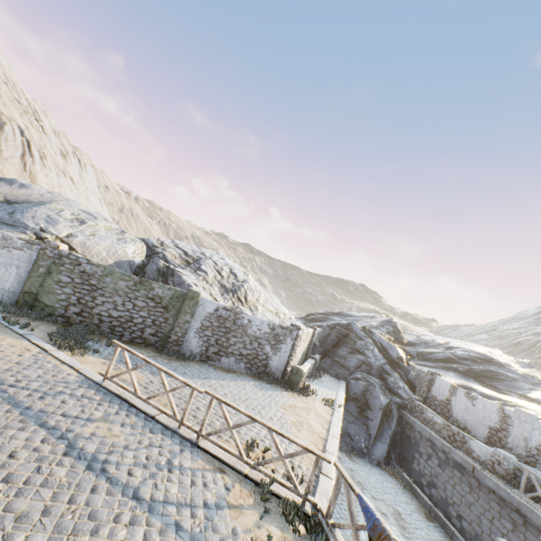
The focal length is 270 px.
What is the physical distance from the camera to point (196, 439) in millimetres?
6965

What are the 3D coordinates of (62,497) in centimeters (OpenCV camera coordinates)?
(-334, 363, 433)

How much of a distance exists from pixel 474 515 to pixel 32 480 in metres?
16.7

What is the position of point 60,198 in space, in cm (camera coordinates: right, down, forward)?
(-1394, -480, 1795)

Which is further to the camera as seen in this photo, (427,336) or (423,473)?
(427,336)

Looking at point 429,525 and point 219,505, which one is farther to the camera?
point 429,525

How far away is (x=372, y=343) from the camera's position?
22547 mm

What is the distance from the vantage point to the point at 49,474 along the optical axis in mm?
4637

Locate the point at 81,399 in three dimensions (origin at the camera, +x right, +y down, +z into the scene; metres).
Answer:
(-4.90, 3.34, 7.02)

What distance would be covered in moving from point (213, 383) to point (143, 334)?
14.0 ft

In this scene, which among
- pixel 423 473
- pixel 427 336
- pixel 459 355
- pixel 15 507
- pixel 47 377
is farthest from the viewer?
pixel 427 336

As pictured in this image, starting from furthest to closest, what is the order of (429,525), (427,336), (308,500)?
(427,336)
(429,525)
(308,500)

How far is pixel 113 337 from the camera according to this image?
12359mm

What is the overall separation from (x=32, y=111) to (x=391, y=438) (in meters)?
78.7

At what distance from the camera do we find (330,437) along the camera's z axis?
9820 millimetres

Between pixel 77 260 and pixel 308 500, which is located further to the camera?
pixel 77 260

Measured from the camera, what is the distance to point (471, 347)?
29438mm

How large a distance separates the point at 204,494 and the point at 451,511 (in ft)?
46.8

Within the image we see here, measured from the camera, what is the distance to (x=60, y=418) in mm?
6051

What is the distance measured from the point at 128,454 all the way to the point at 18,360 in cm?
485

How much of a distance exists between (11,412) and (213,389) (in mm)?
6120

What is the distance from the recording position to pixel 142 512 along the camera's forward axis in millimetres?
4562

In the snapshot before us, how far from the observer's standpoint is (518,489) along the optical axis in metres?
11.5
